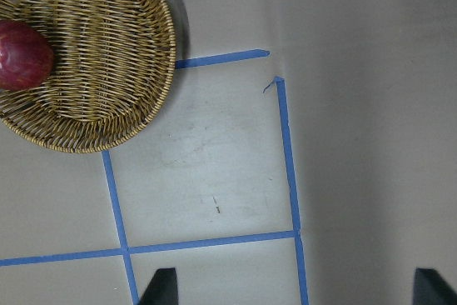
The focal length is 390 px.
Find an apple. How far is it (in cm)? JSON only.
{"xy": [18, 52], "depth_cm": 40.5}
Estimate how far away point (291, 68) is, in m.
0.464
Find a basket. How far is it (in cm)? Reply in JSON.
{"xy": [98, 6], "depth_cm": 45.0}
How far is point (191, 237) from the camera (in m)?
0.509
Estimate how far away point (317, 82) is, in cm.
46.5
